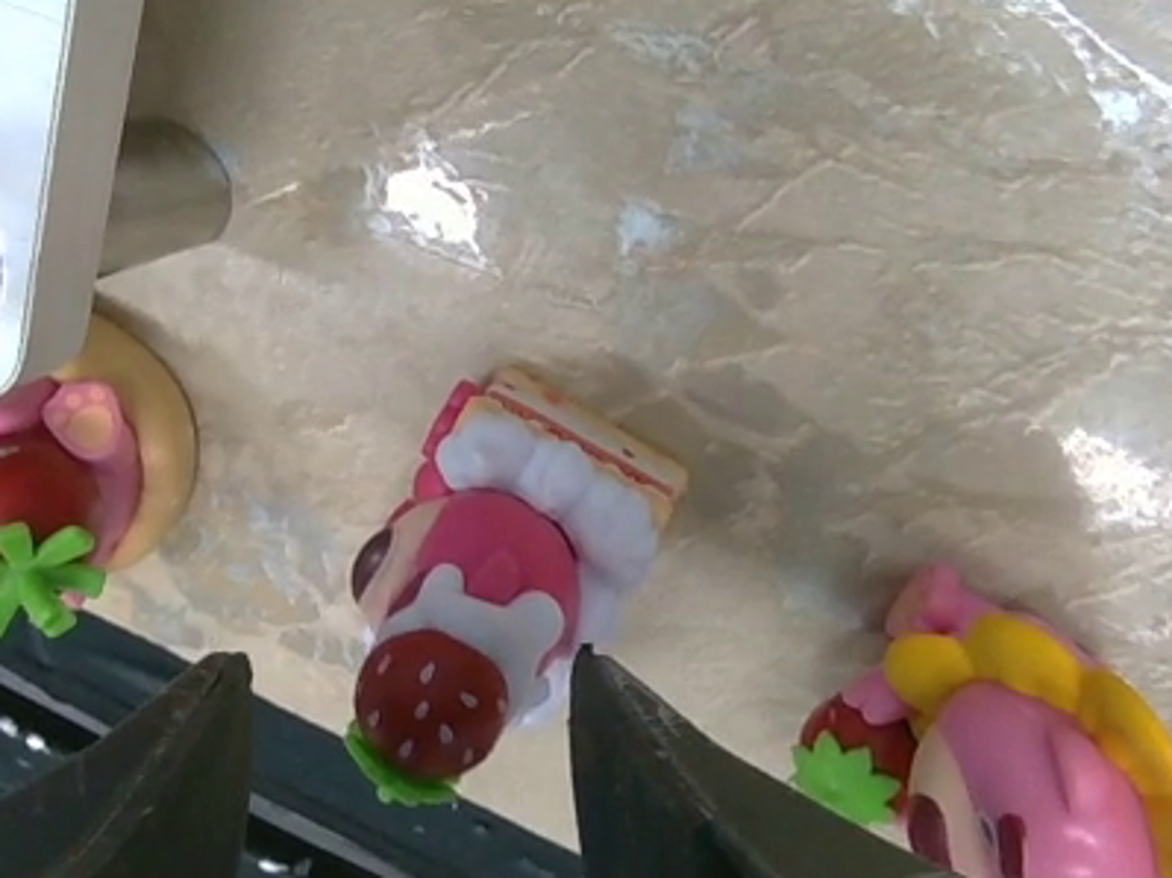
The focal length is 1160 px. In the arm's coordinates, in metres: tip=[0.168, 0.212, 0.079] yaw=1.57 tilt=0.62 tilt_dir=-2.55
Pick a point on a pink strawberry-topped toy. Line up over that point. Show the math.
Pink strawberry-topped toy: pixel (521, 541)
Going straight down, the gripper lands at: (420, 660)
Error right in the image ≈ 0.007 m
Error up in the image ≈ 0.009 m
Image right, in the arm's axes = (cos(yaw), sin(yaw)) = (cos(1.57), sin(1.57)) = (0.001, 1.000)
Image up, in the arm's axes = (-sin(yaw), cos(yaw)) = (-1.000, 0.001)
Move = error right · image right + error up · image up = 0.007 · (0.001, 1.000) + 0.009 · (-1.000, 0.001) = (-0.009, 0.007) m
Goal = tip + move = (0.168, 0.212) + (-0.009, 0.007) = (0.159, 0.219) m
Distance to move = √((-0.009)² + 0.007²) = 0.011 m
Lined up to begin with (within 0.02 m)? 0.011 < 0.02, so yes
